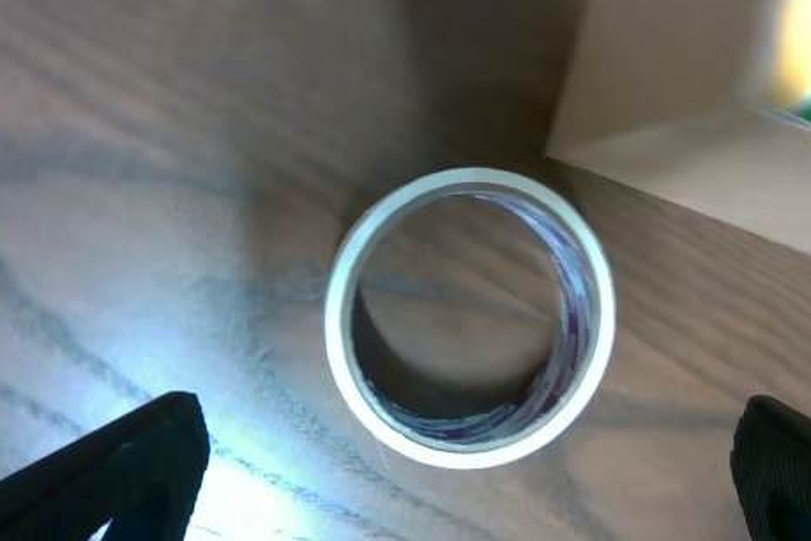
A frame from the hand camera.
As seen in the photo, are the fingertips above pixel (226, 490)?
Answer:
yes
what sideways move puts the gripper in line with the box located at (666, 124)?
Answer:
right: 48 millimeters
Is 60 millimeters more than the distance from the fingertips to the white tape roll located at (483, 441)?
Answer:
no
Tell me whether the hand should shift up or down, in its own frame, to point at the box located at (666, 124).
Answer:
up
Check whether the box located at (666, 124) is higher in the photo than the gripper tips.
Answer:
yes
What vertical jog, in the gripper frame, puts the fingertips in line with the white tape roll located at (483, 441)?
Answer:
down: 67 millimeters
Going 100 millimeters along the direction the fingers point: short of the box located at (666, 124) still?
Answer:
no
